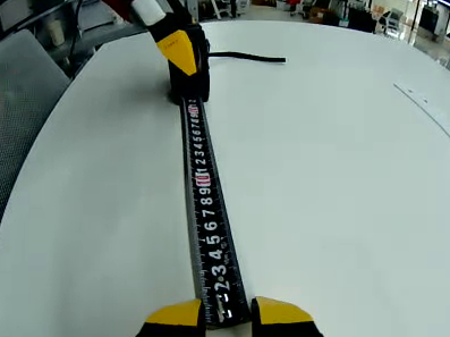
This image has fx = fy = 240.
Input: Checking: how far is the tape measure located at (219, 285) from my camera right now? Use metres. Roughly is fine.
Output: 0.12
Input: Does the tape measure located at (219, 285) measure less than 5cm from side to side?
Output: Yep
